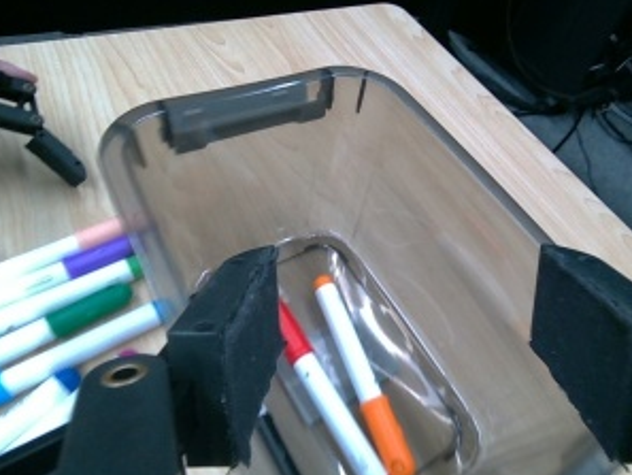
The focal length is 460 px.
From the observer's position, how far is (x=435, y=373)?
0.978ft

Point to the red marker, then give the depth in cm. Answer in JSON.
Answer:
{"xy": [328, 414], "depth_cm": 26.0}

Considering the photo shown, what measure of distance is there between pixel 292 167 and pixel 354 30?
12.24 inches

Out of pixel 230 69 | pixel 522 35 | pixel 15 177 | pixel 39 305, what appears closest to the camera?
pixel 39 305

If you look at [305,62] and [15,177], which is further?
[305,62]

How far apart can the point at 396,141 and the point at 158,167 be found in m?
0.133

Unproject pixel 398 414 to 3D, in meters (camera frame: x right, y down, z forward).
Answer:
(0.052, 0.109, 0.280)

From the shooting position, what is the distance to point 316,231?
35.7cm

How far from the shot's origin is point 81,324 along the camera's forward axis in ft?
0.940

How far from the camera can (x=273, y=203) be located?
0.320m

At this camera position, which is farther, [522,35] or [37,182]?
[522,35]

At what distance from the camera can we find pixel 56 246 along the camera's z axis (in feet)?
1.021

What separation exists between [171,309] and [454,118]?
38.7cm

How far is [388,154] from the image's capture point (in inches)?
11.27

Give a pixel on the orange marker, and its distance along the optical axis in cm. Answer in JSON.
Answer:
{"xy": [360, 373], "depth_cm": 27.6}

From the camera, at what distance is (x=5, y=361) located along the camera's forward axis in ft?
0.883

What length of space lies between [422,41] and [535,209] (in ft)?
0.859

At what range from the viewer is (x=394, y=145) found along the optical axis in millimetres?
279

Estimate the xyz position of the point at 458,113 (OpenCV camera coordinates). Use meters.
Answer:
(0.150, -0.129, 0.473)
